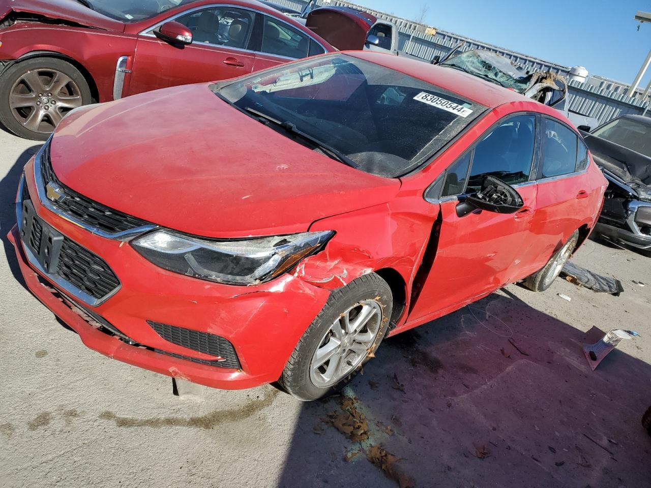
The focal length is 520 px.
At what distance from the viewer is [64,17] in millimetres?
4594

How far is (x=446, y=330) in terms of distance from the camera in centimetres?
395

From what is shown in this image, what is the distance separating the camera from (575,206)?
427cm

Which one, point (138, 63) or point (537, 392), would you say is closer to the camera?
point (537, 392)

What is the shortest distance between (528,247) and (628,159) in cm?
499

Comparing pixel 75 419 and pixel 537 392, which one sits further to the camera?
pixel 537 392

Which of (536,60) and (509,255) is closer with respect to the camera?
(509,255)

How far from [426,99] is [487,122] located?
42cm

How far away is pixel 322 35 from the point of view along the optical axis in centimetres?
924

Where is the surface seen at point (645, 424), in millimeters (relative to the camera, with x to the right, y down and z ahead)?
(2162, 1219, 3496)

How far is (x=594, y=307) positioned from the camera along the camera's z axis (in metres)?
5.22

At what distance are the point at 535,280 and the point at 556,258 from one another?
0.28 meters

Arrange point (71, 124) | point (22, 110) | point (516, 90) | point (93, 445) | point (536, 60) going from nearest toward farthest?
1. point (93, 445)
2. point (71, 124)
3. point (22, 110)
4. point (516, 90)
5. point (536, 60)

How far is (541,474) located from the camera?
2840mm

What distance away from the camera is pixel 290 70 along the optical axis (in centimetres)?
379

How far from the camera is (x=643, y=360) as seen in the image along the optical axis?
14.5ft

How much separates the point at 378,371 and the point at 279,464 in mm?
1000

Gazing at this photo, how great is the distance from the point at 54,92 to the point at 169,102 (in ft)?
7.40

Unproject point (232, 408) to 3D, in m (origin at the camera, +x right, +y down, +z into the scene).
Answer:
(-0.47, 0.83, 2.61)

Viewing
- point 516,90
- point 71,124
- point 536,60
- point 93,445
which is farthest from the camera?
point 536,60

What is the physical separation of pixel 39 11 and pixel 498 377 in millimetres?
4797

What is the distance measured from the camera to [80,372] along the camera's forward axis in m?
2.55

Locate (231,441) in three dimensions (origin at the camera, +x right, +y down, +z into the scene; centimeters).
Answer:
(-44, 92, 242)
